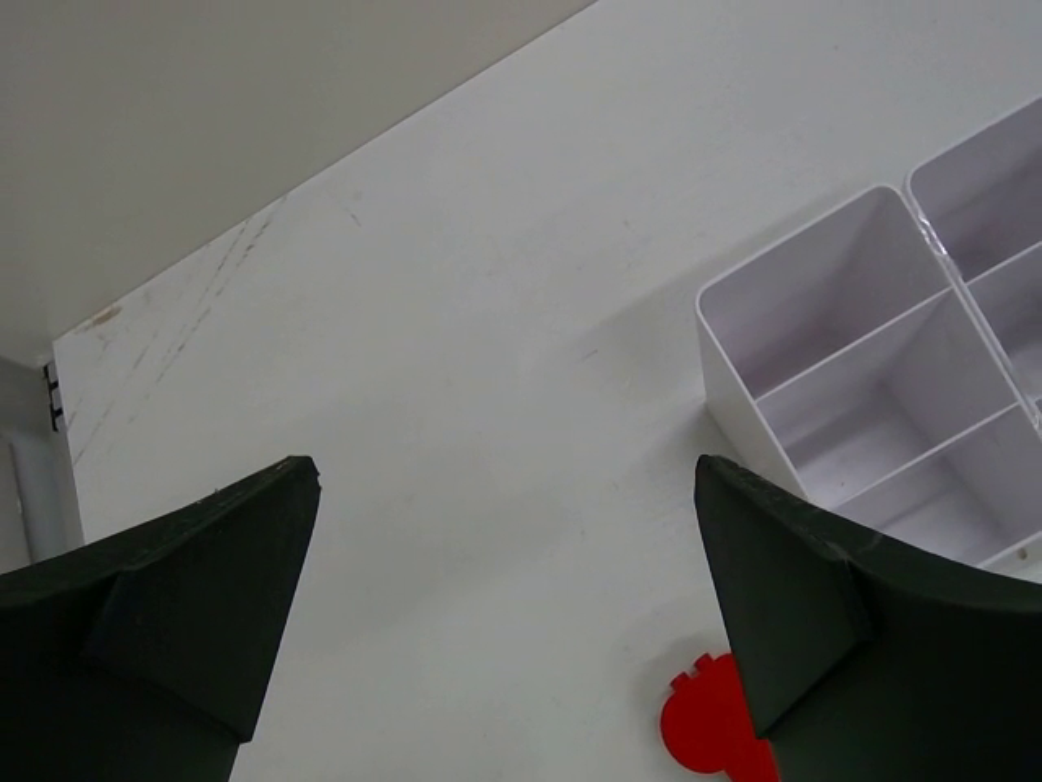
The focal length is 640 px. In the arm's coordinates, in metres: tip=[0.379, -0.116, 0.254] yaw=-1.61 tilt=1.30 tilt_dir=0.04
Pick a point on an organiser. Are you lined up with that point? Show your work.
Organiser: at (873, 346)
Spot straight below the gripper: (629, 586)
Offset right in the picture ≈ 0.124 m
Offset up in the picture ≈ 0.085 m
Picture right, in the arm's axes = (cos(yaw), sin(yaw)) = (cos(-1.61), sin(-1.61)) = (-0.039, -0.999)
Picture up, in the arm's axes = (-sin(yaw), cos(yaw)) = (0.999, -0.039)
Move = offset right * picture right + offset up * picture up = 0.124 * (-0.039, -0.999) + 0.085 * (0.999, -0.039) = (0.080, -0.127) m
New position = tip + move = (0.379, -0.116) + (0.080, -0.127) = (0.459, -0.243) m
Length of the move = sqrt(0.080^2 + (-0.127)^2) = 0.150 m
Lined up (within 0.02 m)? 0.150 >= 0.02, so no
